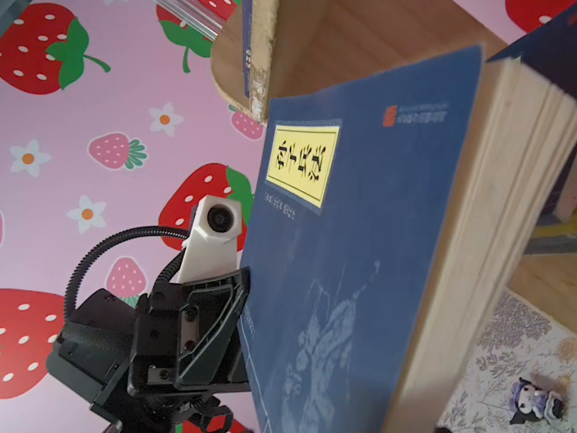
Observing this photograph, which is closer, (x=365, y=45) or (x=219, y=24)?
(x=365, y=45)

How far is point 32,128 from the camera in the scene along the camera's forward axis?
79.2 centimetres

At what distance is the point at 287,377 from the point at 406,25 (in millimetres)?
329

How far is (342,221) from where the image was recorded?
133mm

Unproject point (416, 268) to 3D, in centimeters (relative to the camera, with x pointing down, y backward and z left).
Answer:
(1.1, -8.9, -3.0)

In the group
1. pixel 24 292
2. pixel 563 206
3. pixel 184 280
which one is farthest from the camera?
pixel 24 292

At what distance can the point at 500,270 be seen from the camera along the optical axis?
0.272 feet

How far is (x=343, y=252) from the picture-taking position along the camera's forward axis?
12.7 cm

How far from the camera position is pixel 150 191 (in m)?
0.800

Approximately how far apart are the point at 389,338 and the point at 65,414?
2.604ft

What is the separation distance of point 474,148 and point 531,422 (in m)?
0.488

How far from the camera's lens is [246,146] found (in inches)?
32.92

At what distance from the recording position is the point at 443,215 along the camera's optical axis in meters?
0.083

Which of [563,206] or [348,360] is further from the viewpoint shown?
[563,206]

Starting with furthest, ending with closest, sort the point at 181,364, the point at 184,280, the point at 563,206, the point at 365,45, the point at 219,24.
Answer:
the point at 219,24, the point at 365,45, the point at 184,280, the point at 181,364, the point at 563,206

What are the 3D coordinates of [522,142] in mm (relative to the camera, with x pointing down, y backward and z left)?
(-15, -79, -49)

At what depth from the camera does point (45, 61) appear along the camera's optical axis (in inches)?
32.02

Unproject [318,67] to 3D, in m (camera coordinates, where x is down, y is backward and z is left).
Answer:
(-0.121, -0.353, -0.029)

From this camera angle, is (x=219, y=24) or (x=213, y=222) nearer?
(x=213, y=222)

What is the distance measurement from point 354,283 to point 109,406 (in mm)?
312

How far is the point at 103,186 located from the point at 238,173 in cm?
24.1

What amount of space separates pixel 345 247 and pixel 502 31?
499 millimetres

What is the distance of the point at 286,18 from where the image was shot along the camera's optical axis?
0.222 meters
